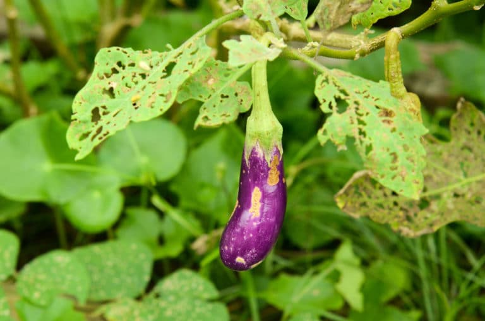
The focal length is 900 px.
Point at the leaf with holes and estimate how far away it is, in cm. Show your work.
Position in the image: (130, 90)
Edge pixels: (67, 133), (204, 40)
Size in the image = sqrt((204 - 67)**2 + (133 - 40)**2) = 166 px
Physical size ~ 12.3 cm
Depth = focal length * physical size / size in the image = 900 * 12.3 / 166 = 66.7 cm
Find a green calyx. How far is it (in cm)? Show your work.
Position in the image: (262, 118)
Edge pixels: (258, 61), (268, 165)
Size in the image = sqrt((268 - 258)**2 + (165 - 61)**2) = 104 px
Physical size ~ 7.7 cm
Depth = focal length * physical size / size in the image = 900 * 7.7 / 104 = 66.6 cm
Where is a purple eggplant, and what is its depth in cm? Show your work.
Position in the image: (257, 186)
Edge pixels: (245, 269), (264, 60)
Size in the image = sqrt((264 - 245)**2 + (269 - 60)**2) = 210 px
Physical size ~ 15.8 cm
Depth = focal length * physical size / size in the image = 900 * 15.8 / 210 = 67.7 cm
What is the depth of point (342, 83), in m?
0.661
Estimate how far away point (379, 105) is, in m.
0.656
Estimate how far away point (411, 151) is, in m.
0.650
